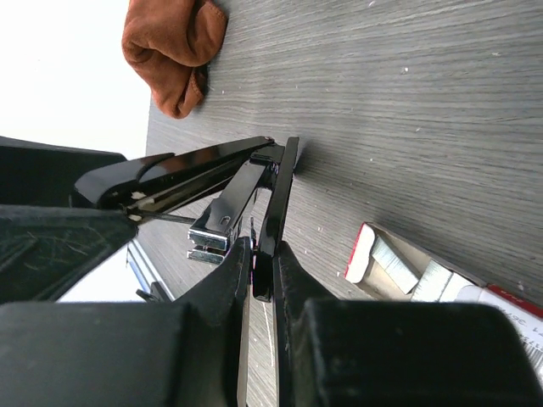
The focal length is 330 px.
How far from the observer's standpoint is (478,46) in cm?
15.3

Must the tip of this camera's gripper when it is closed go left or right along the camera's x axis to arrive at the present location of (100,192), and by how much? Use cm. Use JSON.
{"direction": "left", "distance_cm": 6.9}

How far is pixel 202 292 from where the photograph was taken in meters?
0.09

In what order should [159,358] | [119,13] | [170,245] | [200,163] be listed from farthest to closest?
[119,13], [170,245], [200,163], [159,358]

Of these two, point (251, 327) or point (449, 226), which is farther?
point (251, 327)

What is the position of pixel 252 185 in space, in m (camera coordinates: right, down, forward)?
(-0.008, -0.012, 0.181)

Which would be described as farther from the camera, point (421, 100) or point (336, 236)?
point (336, 236)

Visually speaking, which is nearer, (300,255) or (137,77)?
(300,255)

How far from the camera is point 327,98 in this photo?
234 millimetres

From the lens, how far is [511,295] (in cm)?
13.9

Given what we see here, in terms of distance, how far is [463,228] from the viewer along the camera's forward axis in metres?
0.16

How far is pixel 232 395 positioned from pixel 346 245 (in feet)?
0.51

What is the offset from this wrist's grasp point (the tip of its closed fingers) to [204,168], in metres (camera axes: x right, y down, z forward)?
(-0.033, -0.039, 0.035)

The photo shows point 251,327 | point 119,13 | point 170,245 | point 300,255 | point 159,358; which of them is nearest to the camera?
point 159,358

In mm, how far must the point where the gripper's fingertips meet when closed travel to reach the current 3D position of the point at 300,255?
112

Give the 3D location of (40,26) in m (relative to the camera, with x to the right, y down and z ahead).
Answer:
(-0.355, -0.283, 0.517)

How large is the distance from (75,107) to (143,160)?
509 millimetres

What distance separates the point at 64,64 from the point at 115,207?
0.54 m

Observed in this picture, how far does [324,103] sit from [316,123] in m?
0.01

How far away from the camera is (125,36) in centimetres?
32.4

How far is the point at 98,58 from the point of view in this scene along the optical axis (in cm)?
57.1

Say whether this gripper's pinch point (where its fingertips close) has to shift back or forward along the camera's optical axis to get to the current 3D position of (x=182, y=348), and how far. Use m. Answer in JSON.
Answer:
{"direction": "back", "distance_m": 0.111}

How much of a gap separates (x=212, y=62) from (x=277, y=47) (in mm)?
130

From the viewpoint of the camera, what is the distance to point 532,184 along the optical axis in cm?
13.6

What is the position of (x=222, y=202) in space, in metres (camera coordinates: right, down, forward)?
(-0.022, -0.003, 0.165)

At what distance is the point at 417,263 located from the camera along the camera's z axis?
0.573ft

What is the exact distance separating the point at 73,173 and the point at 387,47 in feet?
0.64
